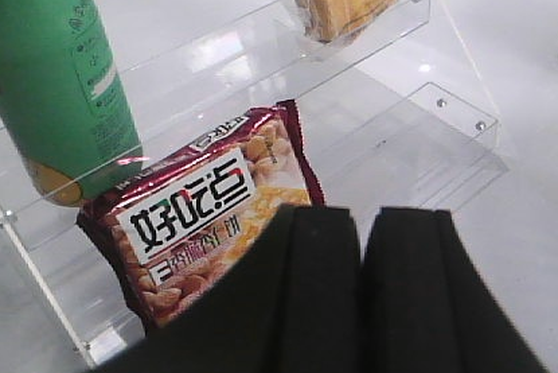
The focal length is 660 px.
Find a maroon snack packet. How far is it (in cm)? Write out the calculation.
Pixel: (174, 225)
Edges: (114, 270), (303, 154)
Apparent size = sqrt((303 - 114)^2 + (270 - 154)^2) = 222 px
Real size: about 13.3 cm
Depth = focal length * real size / apparent size = 660 * 13.3 / 222 = 39.5 cm
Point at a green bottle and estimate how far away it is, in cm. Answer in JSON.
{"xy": [34, 32], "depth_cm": 32.2}
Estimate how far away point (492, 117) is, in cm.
60.0
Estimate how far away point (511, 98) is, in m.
0.619
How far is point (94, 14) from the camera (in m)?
0.350
